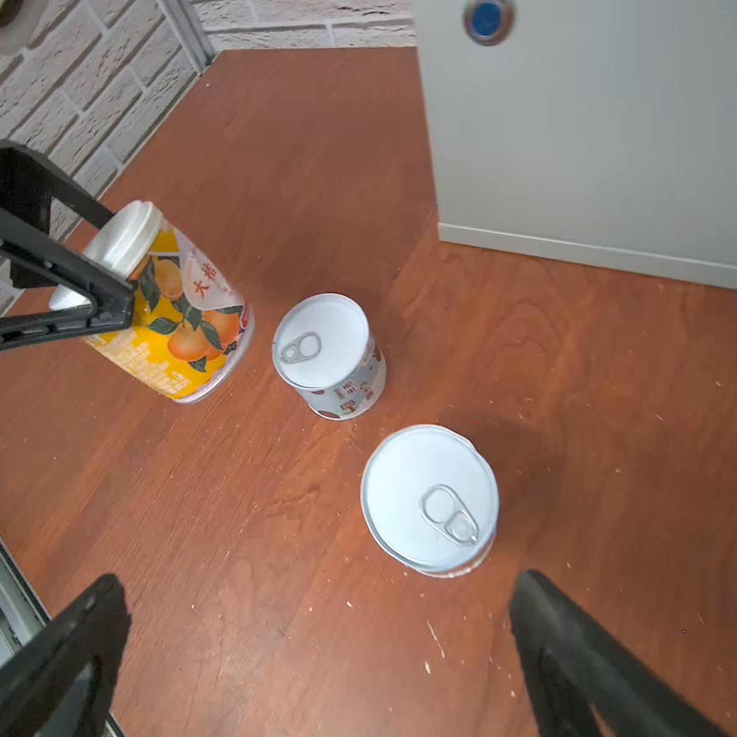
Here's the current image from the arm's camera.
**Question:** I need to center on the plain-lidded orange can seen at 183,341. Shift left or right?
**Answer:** left

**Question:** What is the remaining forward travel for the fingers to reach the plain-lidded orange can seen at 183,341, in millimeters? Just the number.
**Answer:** 110

